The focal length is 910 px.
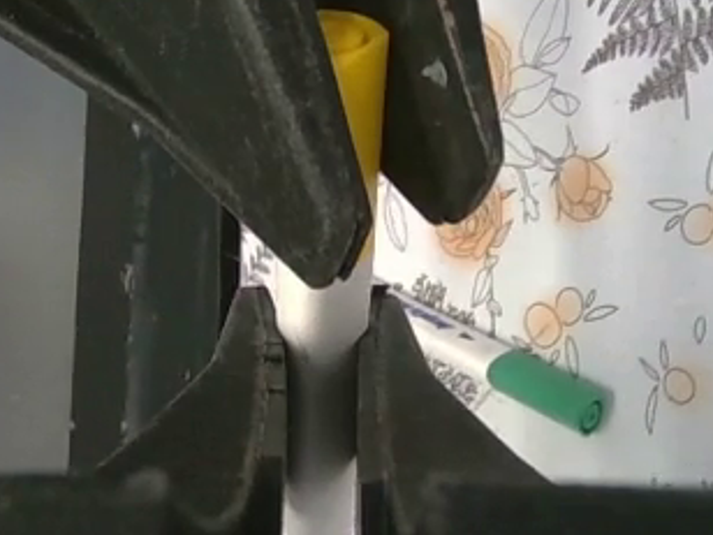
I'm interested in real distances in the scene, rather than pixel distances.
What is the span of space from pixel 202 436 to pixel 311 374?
0.031m

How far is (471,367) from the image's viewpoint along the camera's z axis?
0.837 feet

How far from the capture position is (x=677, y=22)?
0.229 m

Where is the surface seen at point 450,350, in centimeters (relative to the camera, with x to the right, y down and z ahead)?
(2.6, 2.3, 26.1)

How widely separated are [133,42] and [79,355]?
1.211 feet

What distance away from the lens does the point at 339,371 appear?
4.73 inches

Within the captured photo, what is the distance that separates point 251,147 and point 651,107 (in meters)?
0.166

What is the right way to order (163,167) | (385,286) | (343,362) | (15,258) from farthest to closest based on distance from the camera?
(15,258) > (163,167) > (385,286) > (343,362)

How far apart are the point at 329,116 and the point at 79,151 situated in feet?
1.352

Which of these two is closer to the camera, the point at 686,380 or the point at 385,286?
the point at 686,380

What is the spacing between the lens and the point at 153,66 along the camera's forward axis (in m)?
0.101

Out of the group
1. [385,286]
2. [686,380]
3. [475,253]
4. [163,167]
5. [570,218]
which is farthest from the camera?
[163,167]

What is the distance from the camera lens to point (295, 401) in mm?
99

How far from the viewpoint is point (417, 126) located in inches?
4.02

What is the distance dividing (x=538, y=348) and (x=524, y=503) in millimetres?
222

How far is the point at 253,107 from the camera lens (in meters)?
0.090

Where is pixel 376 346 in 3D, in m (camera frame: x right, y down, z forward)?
(0.002, 0.010, 0.118)

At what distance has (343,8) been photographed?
4.09 inches

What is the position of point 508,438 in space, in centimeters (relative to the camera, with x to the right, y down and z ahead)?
(4.2, 4.7, 25.8)

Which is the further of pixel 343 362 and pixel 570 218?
pixel 570 218

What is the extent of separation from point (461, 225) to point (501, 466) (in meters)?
0.195

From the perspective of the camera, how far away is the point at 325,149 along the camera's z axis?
88 mm

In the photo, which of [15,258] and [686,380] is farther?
[15,258]
